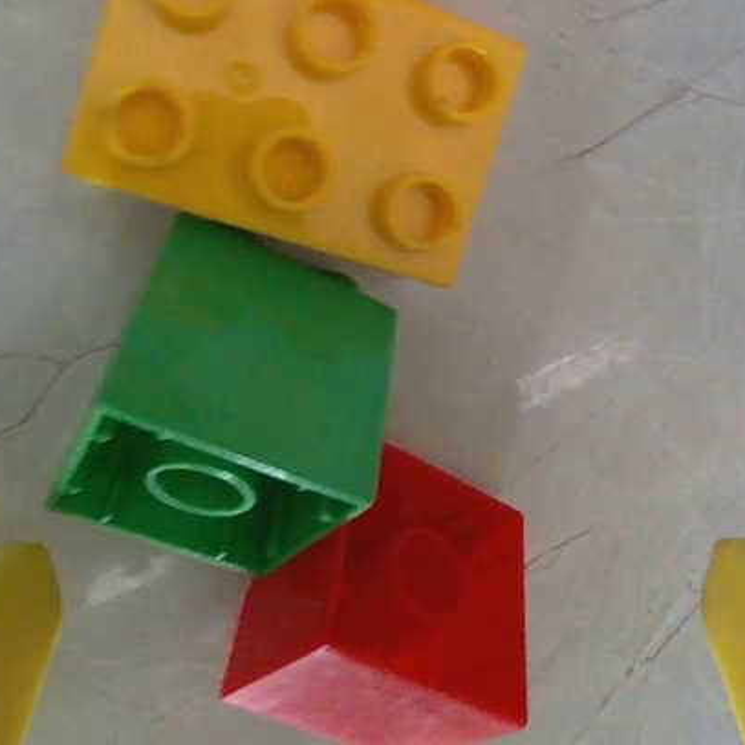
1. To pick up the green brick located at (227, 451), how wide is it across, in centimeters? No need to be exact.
approximately 3 centimeters
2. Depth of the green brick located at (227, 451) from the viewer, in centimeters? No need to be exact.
approximately 7 centimeters
